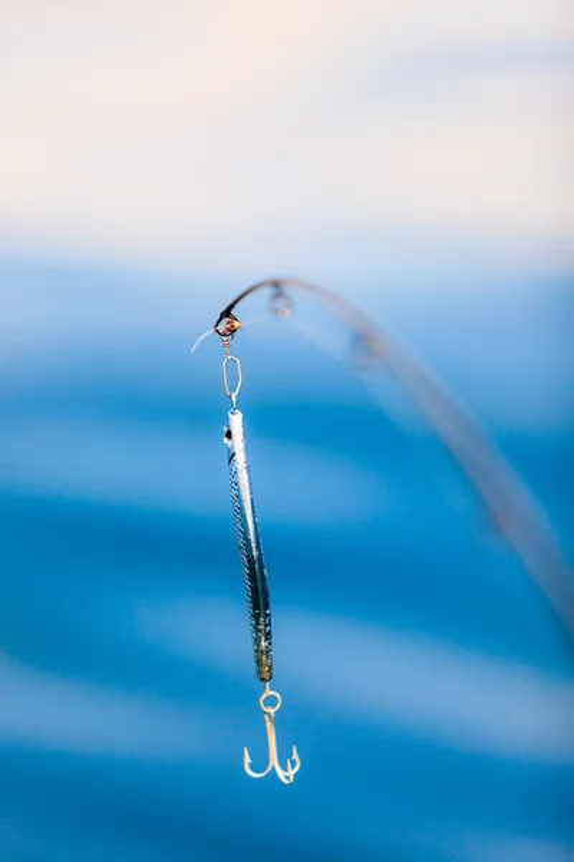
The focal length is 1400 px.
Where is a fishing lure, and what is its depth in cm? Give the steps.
Pixel: (250, 566)
Opposite edges: (228, 321), (284, 782)
Apparent size = √((284 - 228)² + (782 - 321)²) = 464 px
Actual size ≈ 14.0 cm
Depth = focal length · actual size / apparent size = 1400 · 14.0 / 464 = 42.2 cm
